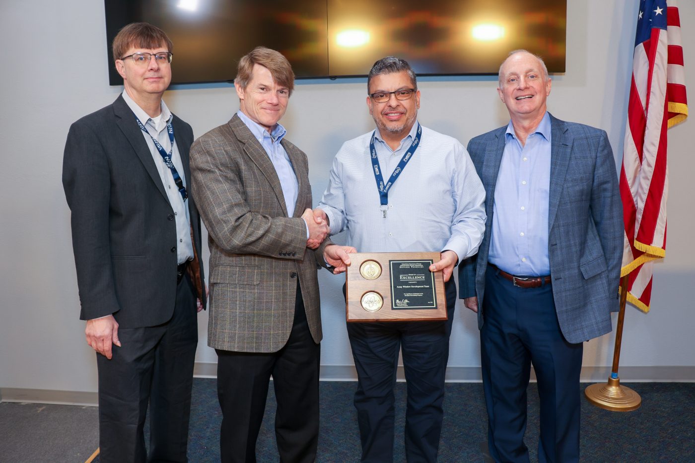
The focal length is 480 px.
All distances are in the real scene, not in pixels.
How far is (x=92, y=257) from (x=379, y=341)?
47.6 inches

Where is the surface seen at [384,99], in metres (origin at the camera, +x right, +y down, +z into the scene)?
(0.16, -0.57, 2.08)

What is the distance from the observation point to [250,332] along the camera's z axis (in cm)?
188

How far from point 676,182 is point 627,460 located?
1846 millimetres

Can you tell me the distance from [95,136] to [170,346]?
92 cm

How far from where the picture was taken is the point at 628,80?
312 cm

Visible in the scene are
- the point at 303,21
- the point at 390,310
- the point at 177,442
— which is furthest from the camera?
the point at 303,21

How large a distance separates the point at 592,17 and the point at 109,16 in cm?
312

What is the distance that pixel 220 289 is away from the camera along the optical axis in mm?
1892

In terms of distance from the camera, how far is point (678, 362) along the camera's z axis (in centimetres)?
336

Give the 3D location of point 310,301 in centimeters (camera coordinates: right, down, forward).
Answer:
(-16, 30, 204)

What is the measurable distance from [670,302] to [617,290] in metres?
1.57

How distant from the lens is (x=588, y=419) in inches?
112

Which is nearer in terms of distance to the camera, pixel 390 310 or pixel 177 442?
pixel 390 310

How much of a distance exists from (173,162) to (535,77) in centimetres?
163

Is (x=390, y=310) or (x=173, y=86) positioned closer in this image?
(x=390, y=310)

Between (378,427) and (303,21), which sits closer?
(378,427)

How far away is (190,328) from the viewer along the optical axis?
7.19 feet

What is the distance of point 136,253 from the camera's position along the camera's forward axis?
1.91 meters

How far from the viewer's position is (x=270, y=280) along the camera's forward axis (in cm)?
192

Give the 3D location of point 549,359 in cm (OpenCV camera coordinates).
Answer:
(89, 57, 213)

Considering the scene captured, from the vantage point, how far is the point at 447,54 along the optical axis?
10.1 ft

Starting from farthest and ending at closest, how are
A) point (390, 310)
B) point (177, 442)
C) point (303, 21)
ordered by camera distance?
point (303, 21) > point (177, 442) > point (390, 310)
